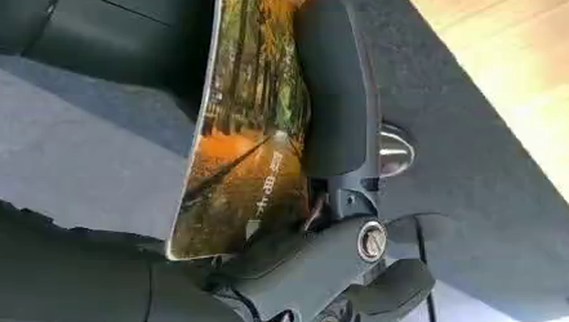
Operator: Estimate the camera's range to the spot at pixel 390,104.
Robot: It's roughly 1.5m from the lens.
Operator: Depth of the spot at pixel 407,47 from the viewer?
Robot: Around 1.3m.
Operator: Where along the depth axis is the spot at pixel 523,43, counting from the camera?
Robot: Looks like 0.2m.
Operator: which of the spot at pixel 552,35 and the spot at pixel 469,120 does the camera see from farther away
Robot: Looks like the spot at pixel 469,120.
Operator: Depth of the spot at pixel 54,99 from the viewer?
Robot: The spot at pixel 54,99 sits about 1.4m away.
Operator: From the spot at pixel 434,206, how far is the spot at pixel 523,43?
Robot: I'd say 1.9m.
